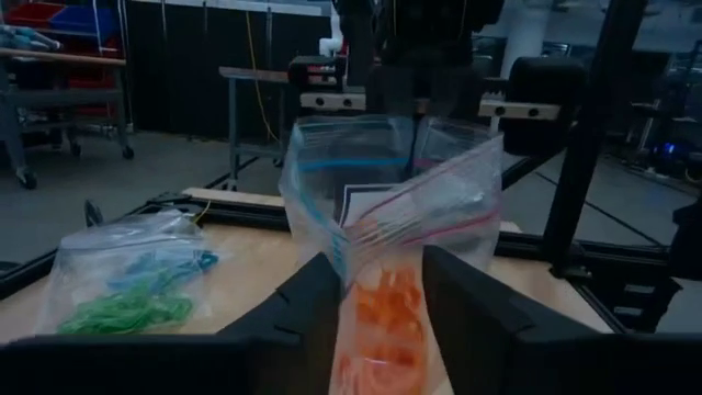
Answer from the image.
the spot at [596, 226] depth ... 292.1 centimetres
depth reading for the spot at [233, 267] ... 50.5 centimetres
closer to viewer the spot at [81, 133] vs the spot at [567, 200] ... the spot at [567, 200]
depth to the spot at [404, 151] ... 18.5 centimetres
